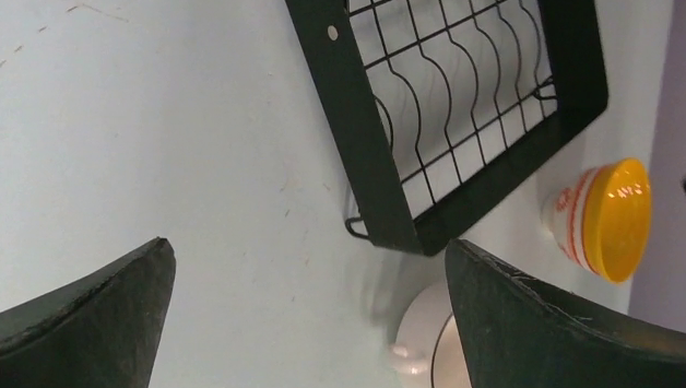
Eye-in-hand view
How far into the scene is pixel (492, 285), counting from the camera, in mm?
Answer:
About 114mm from the camera.
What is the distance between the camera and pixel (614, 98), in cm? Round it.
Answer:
About 61cm from the camera.
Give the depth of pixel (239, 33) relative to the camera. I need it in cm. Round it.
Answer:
Its depth is about 29cm.
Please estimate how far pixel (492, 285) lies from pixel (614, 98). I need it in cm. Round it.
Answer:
60cm or so.
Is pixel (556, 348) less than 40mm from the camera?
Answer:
no
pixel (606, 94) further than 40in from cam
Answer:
no
